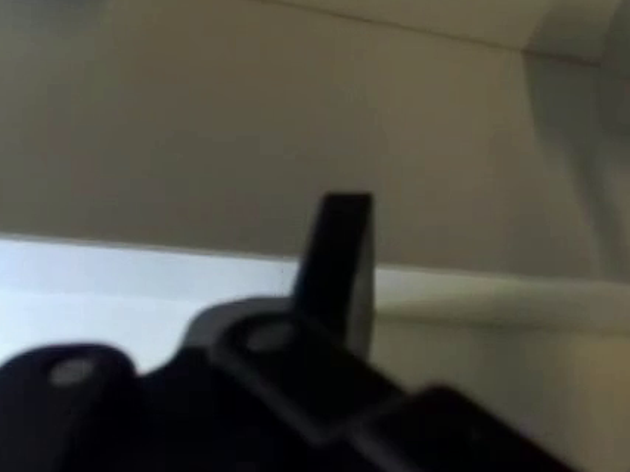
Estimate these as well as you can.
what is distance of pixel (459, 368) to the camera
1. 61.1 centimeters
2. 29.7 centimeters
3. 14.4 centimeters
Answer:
2
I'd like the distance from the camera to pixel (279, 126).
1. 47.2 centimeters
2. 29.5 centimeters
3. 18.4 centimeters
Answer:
2
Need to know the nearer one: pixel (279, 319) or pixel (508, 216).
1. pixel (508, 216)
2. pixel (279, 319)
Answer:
2
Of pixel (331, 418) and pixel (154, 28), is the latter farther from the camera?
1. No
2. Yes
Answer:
2
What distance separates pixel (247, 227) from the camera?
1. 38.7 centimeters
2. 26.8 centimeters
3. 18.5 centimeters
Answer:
2
